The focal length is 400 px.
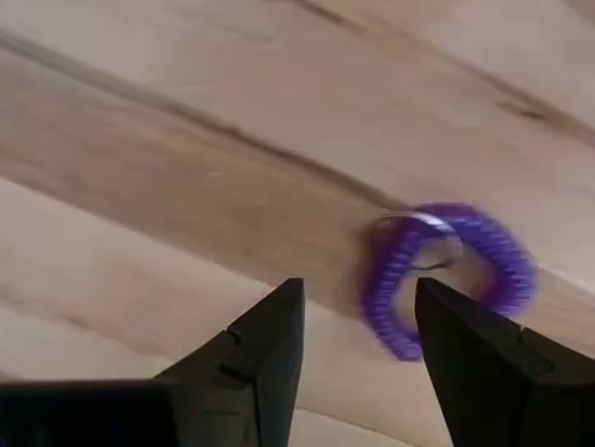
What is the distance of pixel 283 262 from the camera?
0.12 meters

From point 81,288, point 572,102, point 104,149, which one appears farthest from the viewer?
point 81,288

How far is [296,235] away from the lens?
0.12 meters

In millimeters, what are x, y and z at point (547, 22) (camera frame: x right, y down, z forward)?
(54, -43, 83)

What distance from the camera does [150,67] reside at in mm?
99

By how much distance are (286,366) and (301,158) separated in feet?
0.17

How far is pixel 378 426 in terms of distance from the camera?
15.7 centimetres

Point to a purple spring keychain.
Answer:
(445, 279)

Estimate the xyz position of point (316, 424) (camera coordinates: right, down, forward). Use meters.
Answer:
(0.008, 0.080, 0.160)

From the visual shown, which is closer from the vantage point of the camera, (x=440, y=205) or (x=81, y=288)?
(x=440, y=205)

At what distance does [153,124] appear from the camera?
106mm

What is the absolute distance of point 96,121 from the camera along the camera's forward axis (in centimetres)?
10.7

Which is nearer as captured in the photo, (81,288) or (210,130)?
(210,130)

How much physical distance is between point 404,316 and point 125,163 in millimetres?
94

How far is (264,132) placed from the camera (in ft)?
0.34

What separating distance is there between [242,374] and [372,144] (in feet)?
0.21

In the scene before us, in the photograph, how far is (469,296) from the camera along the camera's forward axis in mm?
118

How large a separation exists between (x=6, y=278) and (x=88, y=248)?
3.4cm
